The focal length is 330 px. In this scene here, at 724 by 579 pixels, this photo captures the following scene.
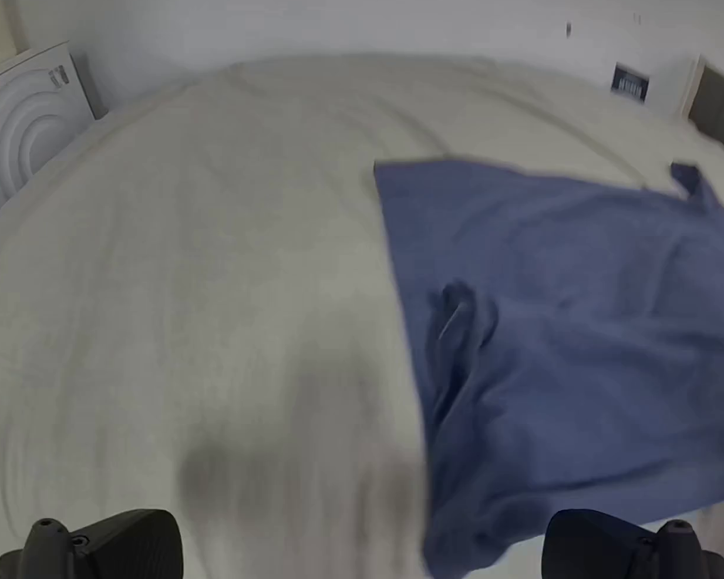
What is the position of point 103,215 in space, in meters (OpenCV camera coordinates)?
(-0.285, -0.096, 0.300)

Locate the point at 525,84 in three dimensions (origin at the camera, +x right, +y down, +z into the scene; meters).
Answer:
(0.346, -0.461, 0.599)

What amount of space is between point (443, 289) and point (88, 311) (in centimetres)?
26.9

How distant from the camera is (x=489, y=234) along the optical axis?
239mm

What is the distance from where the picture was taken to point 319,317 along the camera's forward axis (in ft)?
0.649

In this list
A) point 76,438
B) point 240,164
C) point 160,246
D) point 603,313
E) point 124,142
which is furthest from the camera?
point 124,142

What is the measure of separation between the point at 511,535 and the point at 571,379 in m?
0.098

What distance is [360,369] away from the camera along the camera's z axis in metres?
0.176

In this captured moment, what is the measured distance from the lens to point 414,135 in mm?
356

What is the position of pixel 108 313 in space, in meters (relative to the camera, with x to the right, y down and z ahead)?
(-0.192, 0.010, 0.207)

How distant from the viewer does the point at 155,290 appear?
0.717 ft

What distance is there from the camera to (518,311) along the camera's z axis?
0.191 m

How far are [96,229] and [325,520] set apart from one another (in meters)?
0.356

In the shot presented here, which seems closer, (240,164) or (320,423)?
(320,423)

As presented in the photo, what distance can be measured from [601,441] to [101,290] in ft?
1.217

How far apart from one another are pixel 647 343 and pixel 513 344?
107 millimetres

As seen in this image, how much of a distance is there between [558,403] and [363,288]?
0.446ft

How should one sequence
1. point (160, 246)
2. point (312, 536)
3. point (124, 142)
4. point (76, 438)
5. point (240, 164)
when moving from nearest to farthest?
point (312, 536) → point (76, 438) → point (160, 246) → point (240, 164) → point (124, 142)

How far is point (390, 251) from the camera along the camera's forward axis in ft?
0.761

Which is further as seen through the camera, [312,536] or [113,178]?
[113,178]

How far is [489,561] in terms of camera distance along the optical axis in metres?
0.109

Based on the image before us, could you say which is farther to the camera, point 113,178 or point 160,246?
point 113,178

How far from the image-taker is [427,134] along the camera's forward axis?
14.11 inches
